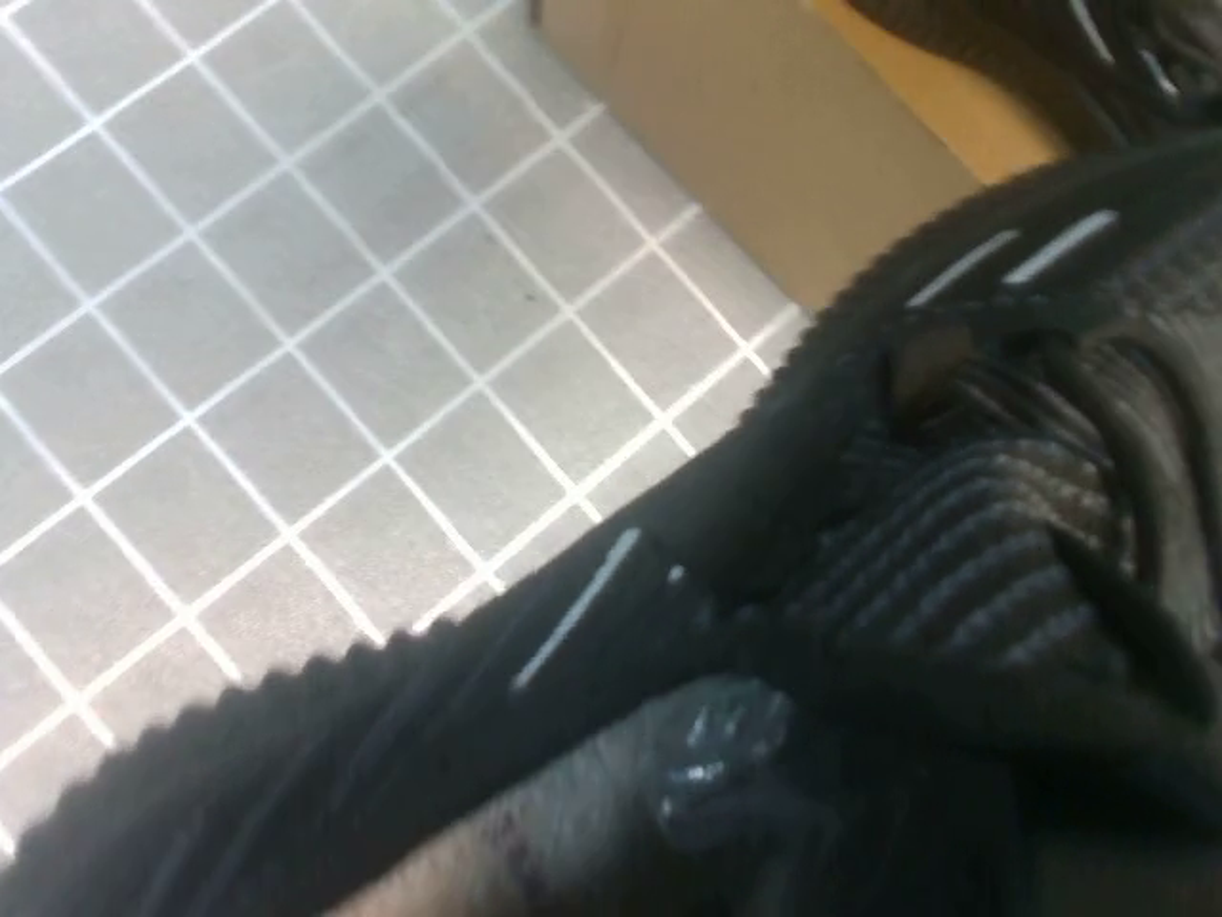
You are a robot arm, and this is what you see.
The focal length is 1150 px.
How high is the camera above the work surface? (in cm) 36.6
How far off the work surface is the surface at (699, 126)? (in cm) 3.7
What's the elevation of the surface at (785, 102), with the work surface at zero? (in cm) 7.9
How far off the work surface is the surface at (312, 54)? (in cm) 0.0
